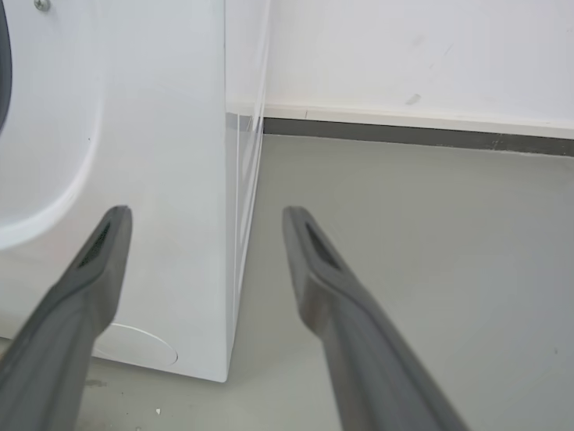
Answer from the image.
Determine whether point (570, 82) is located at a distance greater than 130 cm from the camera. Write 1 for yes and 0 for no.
0
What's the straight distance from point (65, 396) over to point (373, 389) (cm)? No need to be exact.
It comes to 5 cm.
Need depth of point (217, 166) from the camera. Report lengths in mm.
I'd estimate 230 mm.
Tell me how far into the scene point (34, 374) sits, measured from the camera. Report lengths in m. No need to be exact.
0.06 m from the camera.
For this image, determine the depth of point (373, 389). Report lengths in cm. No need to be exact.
It's 7 cm away.
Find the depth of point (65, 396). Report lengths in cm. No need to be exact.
The camera is 6 cm from point (65, 396).
